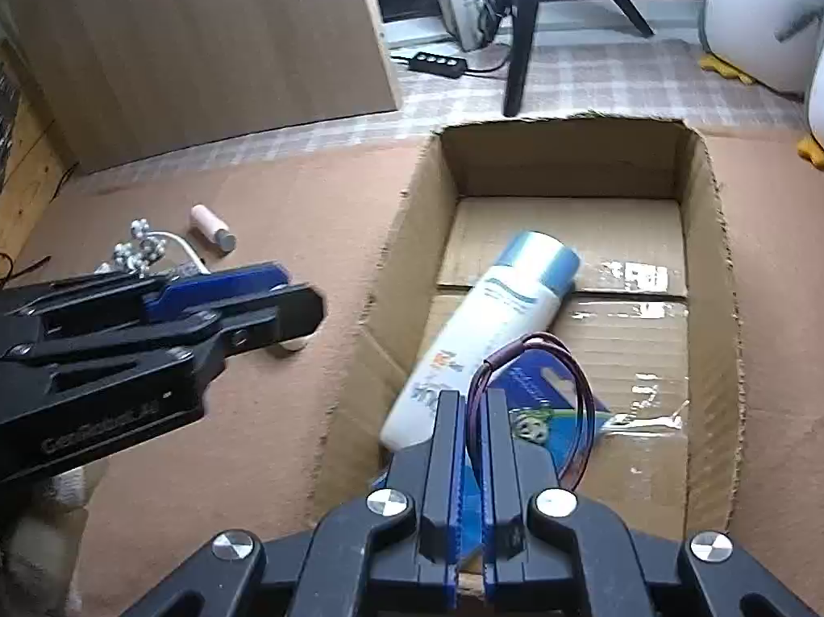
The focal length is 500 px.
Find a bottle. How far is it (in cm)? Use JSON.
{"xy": [493, 315], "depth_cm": 26.1}
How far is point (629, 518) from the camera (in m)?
0.210
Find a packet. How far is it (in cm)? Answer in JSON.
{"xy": [550, 403], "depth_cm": 23.4}
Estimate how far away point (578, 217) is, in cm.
32.5
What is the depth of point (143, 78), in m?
0.471
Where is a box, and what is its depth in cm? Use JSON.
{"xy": [711, 283], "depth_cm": 23.5}
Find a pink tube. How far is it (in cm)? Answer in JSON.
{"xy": [211, 226], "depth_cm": 39.6}
